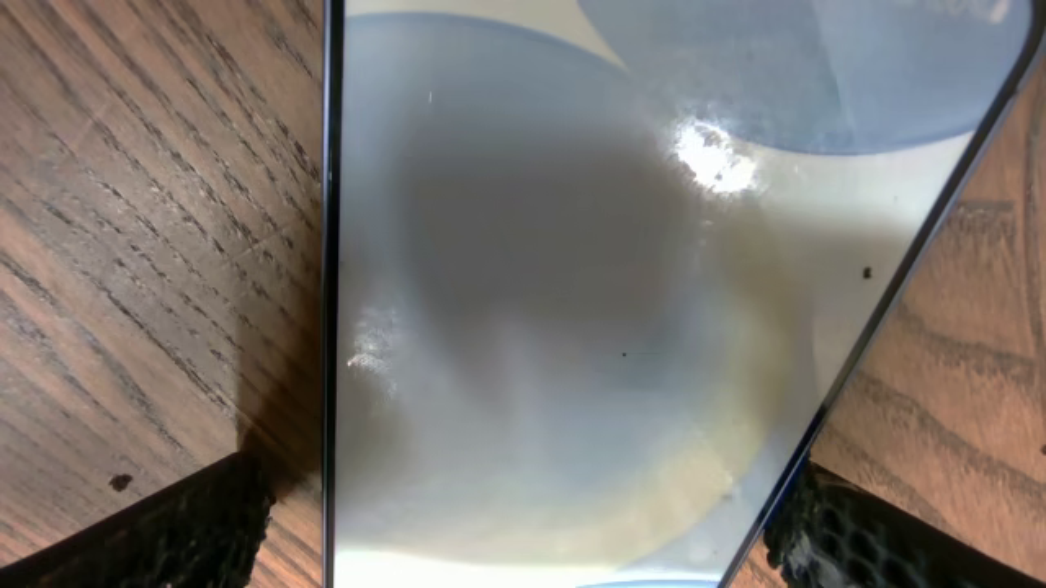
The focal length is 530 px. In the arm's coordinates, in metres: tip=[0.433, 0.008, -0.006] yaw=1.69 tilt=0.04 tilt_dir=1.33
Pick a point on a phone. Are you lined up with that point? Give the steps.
Phone: at (644, 180)
Going straight down, the gripper lands at: (519, 482)
Gap right in the picture ≈ 0.018 m
Gap up in the picture ≈ 0.054 m
Picture right, in the arm's axes = (cos(yaw), sin(yaw)) = (cos(1.69), sin(1.69)) = (-0.119, 0.993)
Picture up, in the arm's axes = (-sin(yaw), cos(yaw)) = (-0.993, -0.119)
Move = gap right * picture right + gap up * picture up = 0.018 * (-0.119, 0.993) + 0.054 * (-0.993, -0.119) = (-0.056, 0.011) m
Target = tip + move = (0.433, 0.008) + (-0.056, 0.011) = (0.377, 0.019) m
Distance to move = sqrt((-0.056)^2 + 0.011^2) = 0.057 m
Lined up (within 0.02 m)? 0.057 >= 0.02, so no
